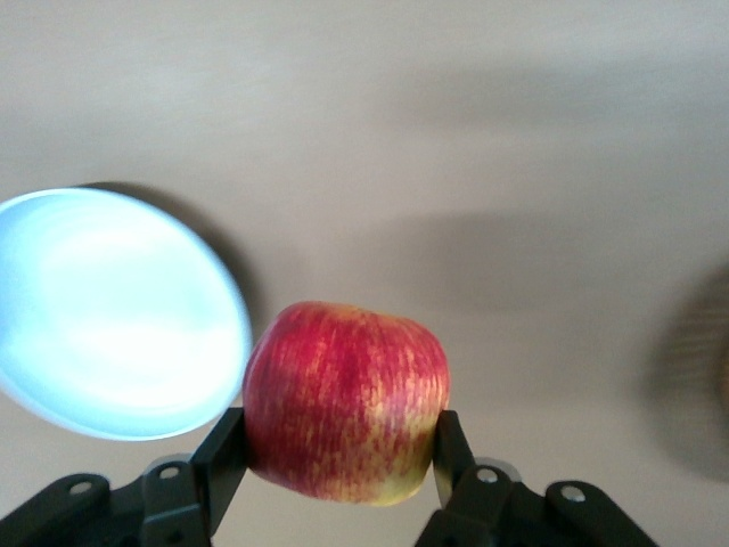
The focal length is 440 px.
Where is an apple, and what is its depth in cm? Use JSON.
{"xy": [346, 401], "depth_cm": 12.4}
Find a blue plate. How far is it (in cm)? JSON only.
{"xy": [108, 312], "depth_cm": 32.3}
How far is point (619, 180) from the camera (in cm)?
28.5
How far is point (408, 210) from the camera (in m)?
0.295
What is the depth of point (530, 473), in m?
0.384
